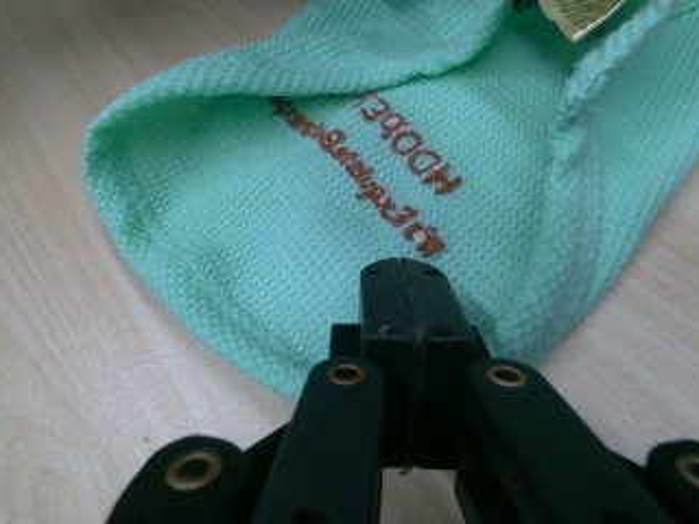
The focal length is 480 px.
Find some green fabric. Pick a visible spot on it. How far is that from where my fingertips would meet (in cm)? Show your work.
Where the fingertips would meet: at (388, 289), depth ≈ 11.2 cm
Green fabric: at (263, 191), depth ≈ 11.9 cm
Forward = object depth − fingertip depth = 11.9 − 11.2 = 0.7 cm
Right of the fingertips ≈ -3.1 cm
Down from the fingertips ≈ -2.4 cm
Distance = √(forward² + right² + down²) = √(0.7² + (-3.1)² + (-2.4)²) = 4.0 cm
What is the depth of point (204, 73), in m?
0.123
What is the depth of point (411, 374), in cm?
7.3
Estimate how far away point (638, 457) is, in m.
0.095
